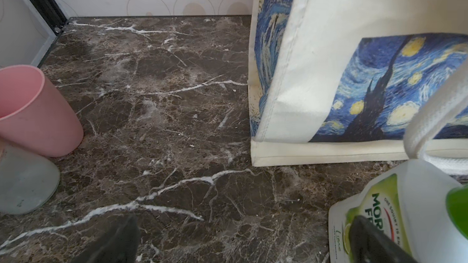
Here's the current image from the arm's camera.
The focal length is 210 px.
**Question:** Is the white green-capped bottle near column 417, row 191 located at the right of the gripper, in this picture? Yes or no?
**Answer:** yes

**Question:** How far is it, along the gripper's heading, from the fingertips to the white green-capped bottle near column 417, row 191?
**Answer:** 4.0cm

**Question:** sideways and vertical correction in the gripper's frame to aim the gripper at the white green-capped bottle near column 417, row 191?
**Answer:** 11.7cm to the right and 2.2cm down

